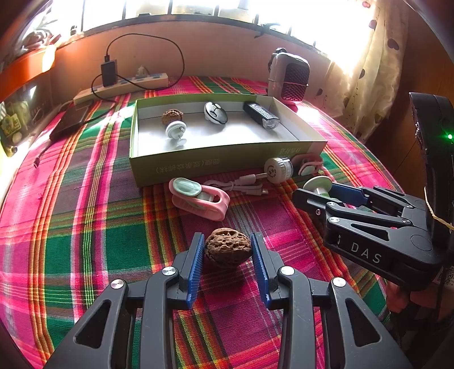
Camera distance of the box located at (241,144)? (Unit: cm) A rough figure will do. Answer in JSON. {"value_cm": 16}
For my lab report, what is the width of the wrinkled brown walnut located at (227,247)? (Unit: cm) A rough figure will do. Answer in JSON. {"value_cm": 3}
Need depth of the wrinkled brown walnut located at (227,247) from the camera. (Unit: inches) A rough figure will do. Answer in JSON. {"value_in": 4}
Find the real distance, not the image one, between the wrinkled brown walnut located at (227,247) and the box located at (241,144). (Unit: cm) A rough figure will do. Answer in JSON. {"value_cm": 10}
